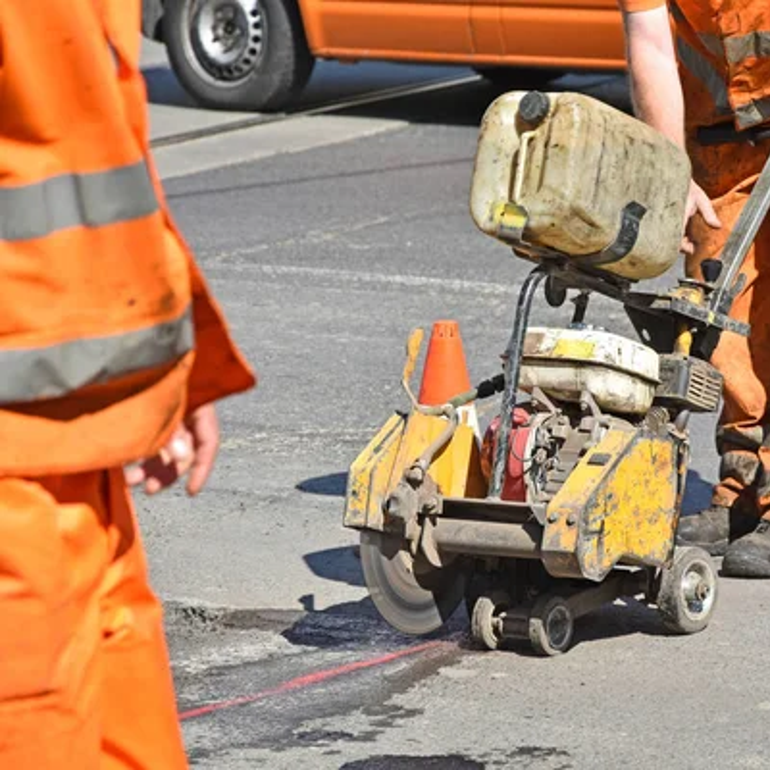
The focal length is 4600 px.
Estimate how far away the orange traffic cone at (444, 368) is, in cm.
1160.9
